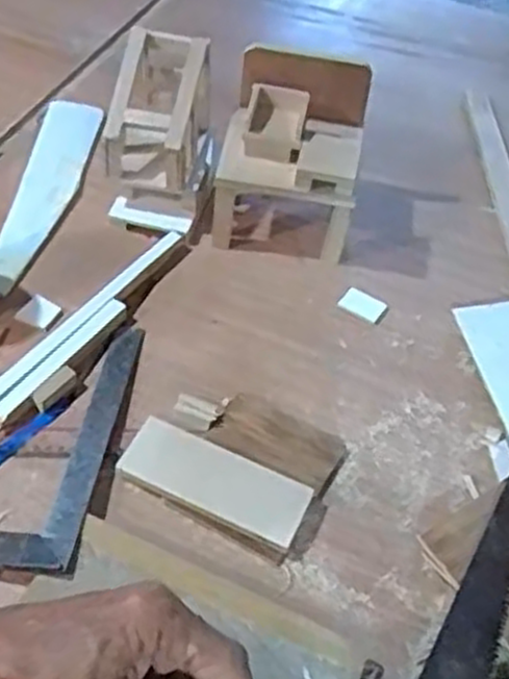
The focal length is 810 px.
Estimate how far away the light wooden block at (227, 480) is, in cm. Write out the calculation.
Edges: (129, 444), (299, 528)
Actual size ≈ 14.9 cm
Size in pixels = √((299 − 129)² + (528 − 444)²) = 190 px
Depth = focal length × actual size ÷ size in pixels = 810 × 14.9 ÷ 190 = 63.5 cm
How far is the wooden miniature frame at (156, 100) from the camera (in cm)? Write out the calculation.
Edges: (180, 35), (141, 189)
Actual size ≈ 16.0 cm
Size in pixels = √((180 − 141)² + (189 − 35)²) = 159 px
Depth = focal length × actual size ÷ size in pixels = 810 × 16.0 ÷ 159 = 81.5 cm
